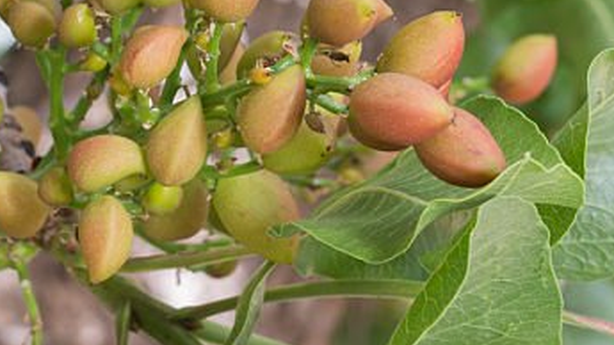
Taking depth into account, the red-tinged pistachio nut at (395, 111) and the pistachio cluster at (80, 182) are 59 millimeters apart.
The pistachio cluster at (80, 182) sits 384 millimeters from the camera.
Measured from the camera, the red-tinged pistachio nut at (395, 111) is 370 millimeters away.
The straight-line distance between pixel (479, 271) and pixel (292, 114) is 49 millimeters.
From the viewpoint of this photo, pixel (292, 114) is 381 millimeters away.
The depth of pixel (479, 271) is 353 millimeters.
